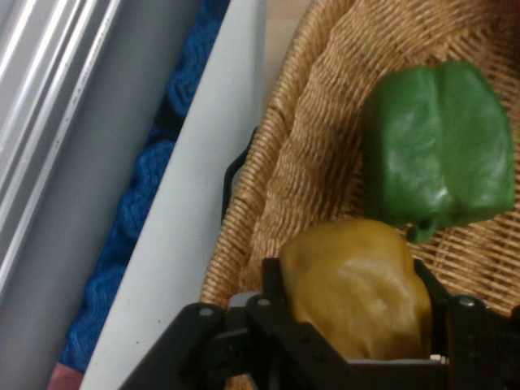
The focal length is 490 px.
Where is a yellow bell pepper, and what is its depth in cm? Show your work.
Pixel: (353, 283)
Edge pixels: (289, 303), (422, 283)
Size in pixels = √((422 - 289)² + (303 - 283)²) = 134 px
Real size ≈ 4.0 cm
Depth = focal length × real size / size in pixels = 490 × 4.0 / 134 = 14.6 cm
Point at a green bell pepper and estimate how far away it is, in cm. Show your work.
Pixel: (439, 170)
Edge pixels: (435, 68), (441, 228)
Size in pixels = √((441 - 435)² + (228 - 68)²) = 160 px
Real size ≈ 7.4 cm
Depth = focal length × real size / size in pixels = 490 × 7.4 / 160 = 22.7 cm
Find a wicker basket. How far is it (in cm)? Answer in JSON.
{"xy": [301, 182], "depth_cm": 26.4}
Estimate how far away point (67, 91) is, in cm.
44.8
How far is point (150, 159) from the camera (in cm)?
56.4
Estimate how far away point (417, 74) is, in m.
0.23
